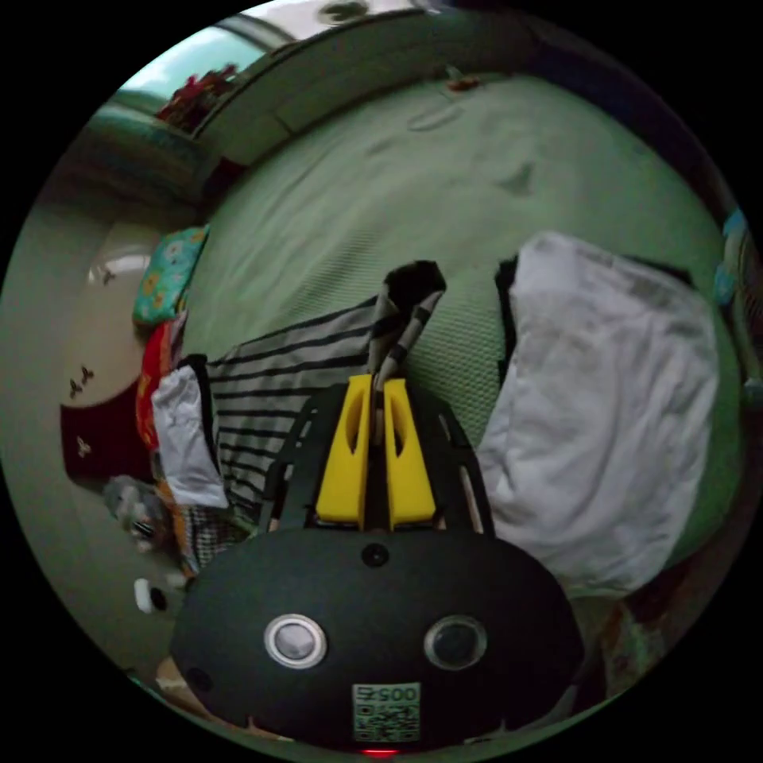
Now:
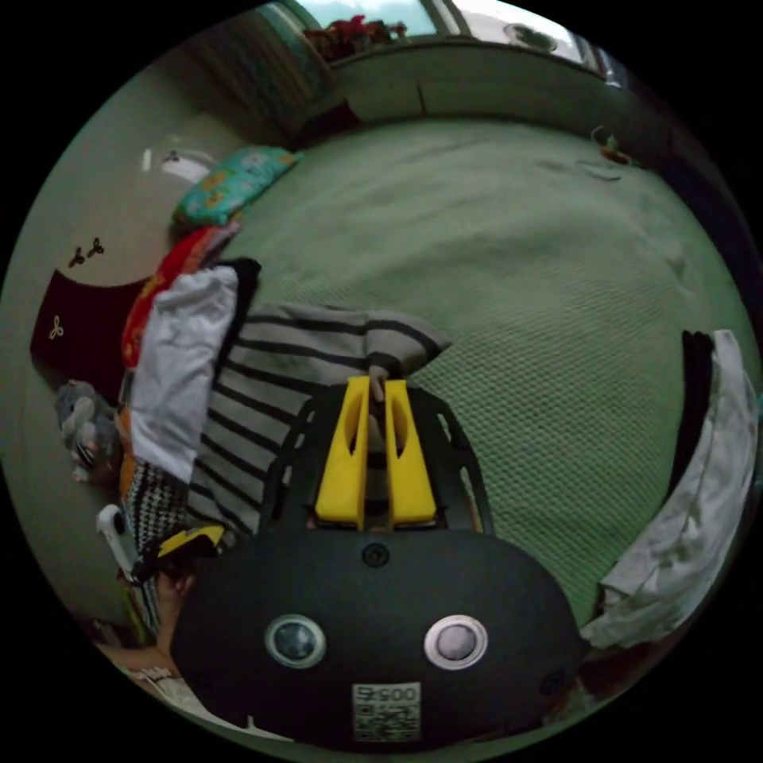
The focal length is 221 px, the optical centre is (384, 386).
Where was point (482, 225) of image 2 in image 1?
[306, 270]
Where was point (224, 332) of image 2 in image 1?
[200, 407]
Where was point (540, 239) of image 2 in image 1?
[344, 259]
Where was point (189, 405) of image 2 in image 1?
[198, 458]
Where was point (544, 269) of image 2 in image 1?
[343, 289]
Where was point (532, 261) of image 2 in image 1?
[336, 287]
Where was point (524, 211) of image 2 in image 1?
[337, 234]
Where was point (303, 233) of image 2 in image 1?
[221, 316]
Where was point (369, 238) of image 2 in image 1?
[252, 312]
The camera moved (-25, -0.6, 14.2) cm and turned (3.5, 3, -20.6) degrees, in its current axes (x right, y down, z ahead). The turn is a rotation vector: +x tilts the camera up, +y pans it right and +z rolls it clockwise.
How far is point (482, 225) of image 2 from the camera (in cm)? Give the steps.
Same point in image 1: (306, 270)
Lens distortion: too large to triangulate
Depth by eye ≈ 28.0 cm
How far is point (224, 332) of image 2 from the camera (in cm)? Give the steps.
Same point in image 1: (200, 407)
Lens distortion: too large to triangulate
Depth by eye ≈ 32.7 cm
